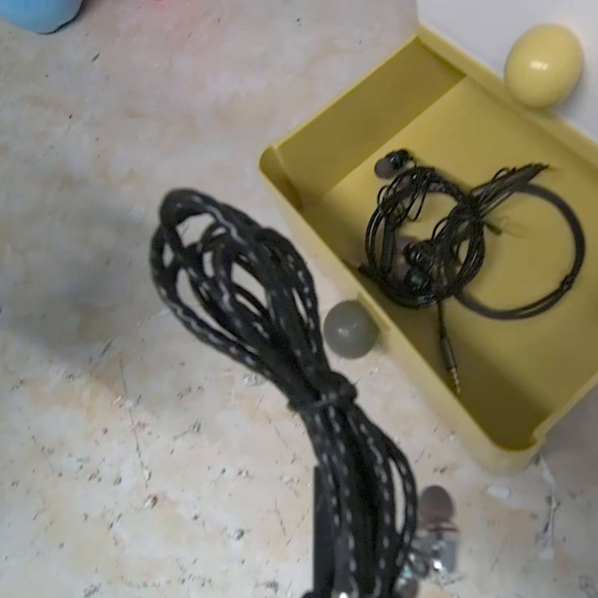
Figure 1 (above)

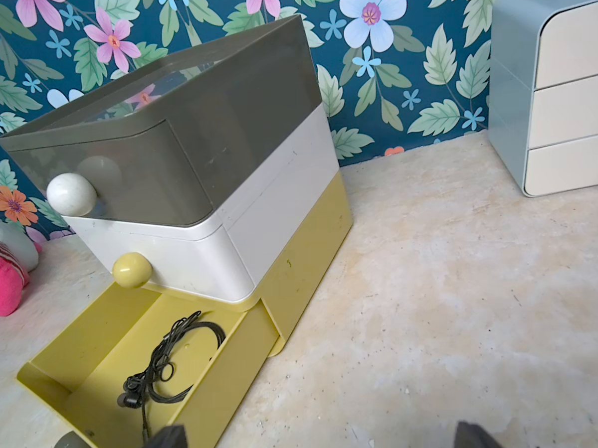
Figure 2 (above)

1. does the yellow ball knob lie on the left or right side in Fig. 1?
Right.
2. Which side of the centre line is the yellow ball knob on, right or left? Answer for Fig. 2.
Left.
